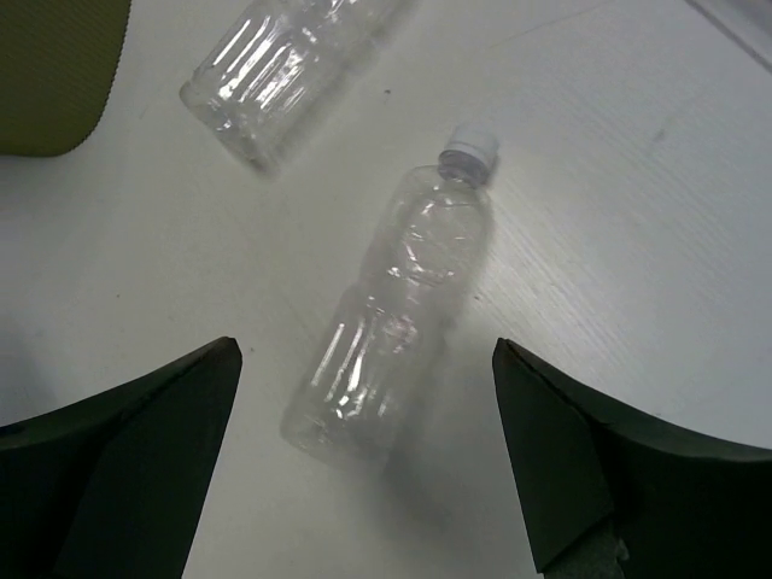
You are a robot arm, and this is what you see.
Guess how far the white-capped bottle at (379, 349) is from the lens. 31.1 centimeters
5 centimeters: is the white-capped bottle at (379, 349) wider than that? Yes
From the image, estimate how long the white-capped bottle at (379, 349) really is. 23.7 centimeters
